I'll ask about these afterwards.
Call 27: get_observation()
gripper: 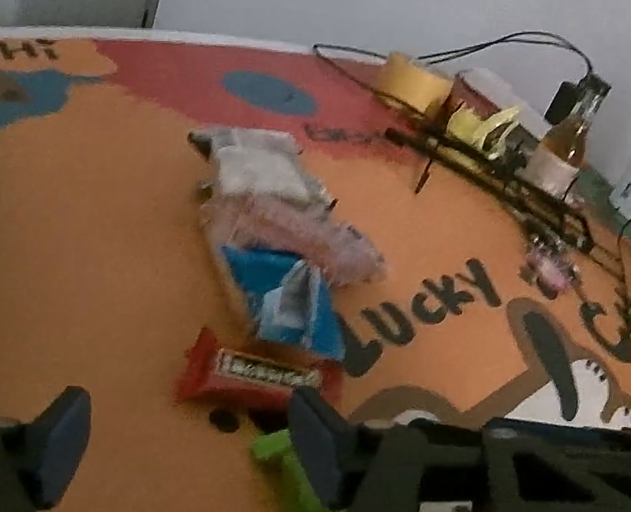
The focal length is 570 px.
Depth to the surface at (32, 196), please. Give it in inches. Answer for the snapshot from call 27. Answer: ~11.2 in.
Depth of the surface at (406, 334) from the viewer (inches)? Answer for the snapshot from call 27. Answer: ~12.6 in.
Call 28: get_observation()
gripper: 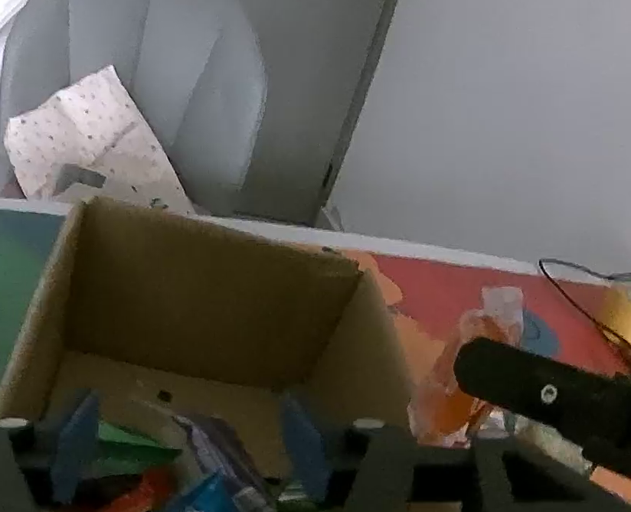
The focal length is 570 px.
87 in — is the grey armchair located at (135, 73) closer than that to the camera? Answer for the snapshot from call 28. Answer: Yep.
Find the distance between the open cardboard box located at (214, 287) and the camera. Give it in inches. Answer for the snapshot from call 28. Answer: ~11.6 in.
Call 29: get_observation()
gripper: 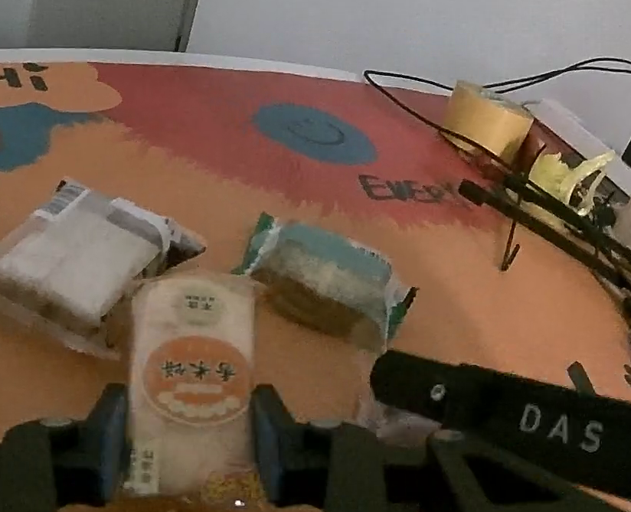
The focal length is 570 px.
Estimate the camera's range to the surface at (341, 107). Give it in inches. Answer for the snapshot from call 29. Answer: ~18.8 in.
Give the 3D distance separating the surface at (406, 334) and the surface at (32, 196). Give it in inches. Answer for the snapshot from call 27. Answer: ~8.8 in.
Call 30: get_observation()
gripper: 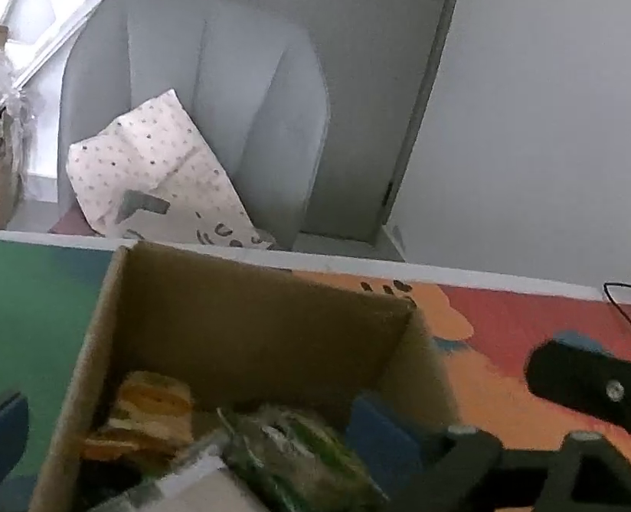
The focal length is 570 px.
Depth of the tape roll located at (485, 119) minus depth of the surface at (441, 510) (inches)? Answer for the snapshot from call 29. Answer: ~15.6 in.
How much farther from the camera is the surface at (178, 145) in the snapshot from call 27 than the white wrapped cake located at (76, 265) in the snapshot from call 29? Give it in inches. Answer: 7.6 in.
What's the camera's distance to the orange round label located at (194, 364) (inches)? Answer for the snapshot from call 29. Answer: ~5.5 in.
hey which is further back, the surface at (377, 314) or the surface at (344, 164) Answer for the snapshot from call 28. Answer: The surface at (344, 164).
